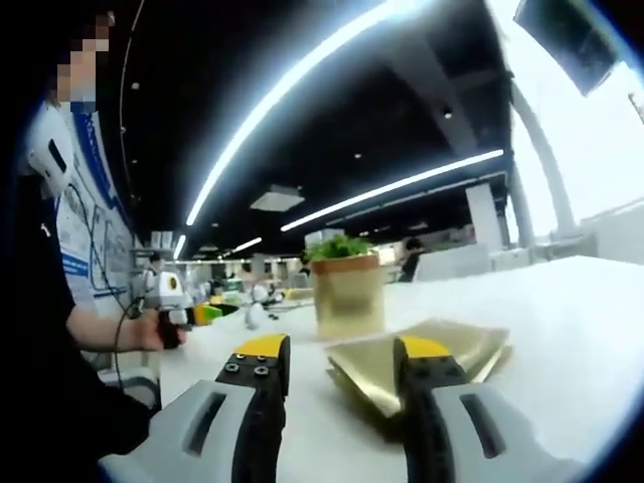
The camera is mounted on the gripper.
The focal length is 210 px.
how far away is the spot at pixel (385, 168) from the camera in this shot
1. 19 feet
2. 8 feet
3. 6 feet
4. 13 feet
4

From the camera's viewpoint, is the spot at pixel (245, 155) closer in than the spot at pixel (431, 170)?
1. No
2. Yes
2

Could you estimate how far the spot at pixel (388, 219) is from the camera?
1. 18 feet
2. 82 feet
3. 39 feet
1

Tell me the distance from the camera to the spot at pixel (302, 155).
1. 5 feet
2. 10 feet
2

How far is the spot at pixel (245, 155) located from the spot at pixel (431, 170)?
1. 28 feet
2. 18 feet
3. 44 feet
4. 11 feet
4

